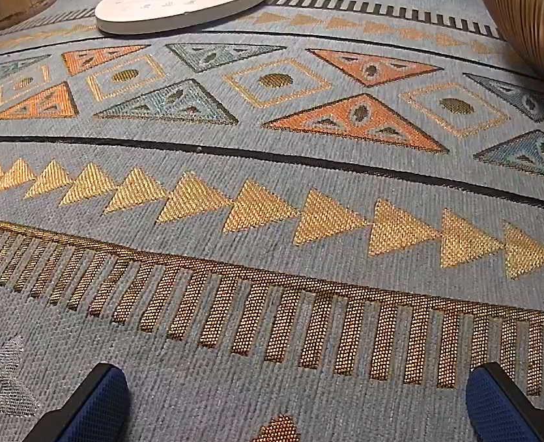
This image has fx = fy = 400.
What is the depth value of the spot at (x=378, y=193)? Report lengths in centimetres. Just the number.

14.3

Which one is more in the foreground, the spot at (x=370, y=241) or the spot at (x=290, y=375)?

spot at (x=290, y=375)

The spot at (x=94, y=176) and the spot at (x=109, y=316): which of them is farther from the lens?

spot at (x=94, y=176)

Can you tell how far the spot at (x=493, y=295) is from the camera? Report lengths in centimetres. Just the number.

11.2

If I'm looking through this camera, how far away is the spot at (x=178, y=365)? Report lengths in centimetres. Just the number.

10.5

